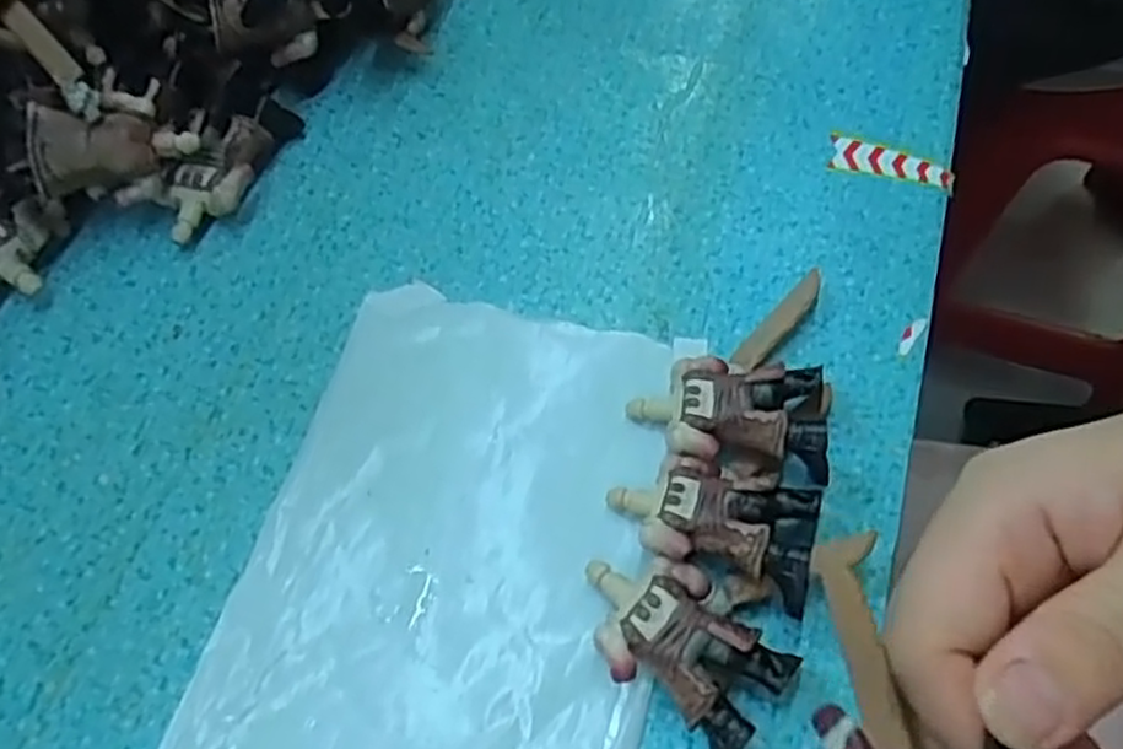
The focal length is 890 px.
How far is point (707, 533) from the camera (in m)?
0.245
